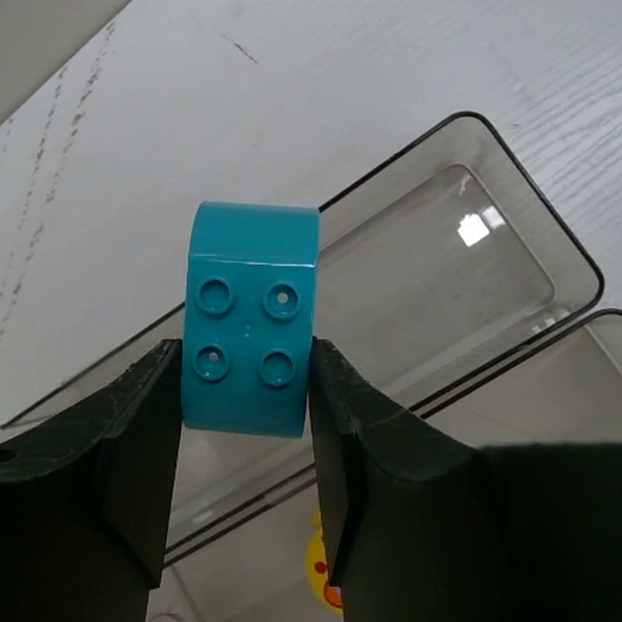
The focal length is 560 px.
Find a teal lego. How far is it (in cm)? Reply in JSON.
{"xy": [253, 253], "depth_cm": 14.0}
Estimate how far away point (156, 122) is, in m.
0.28
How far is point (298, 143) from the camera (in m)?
0.26
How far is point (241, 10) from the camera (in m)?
0.27
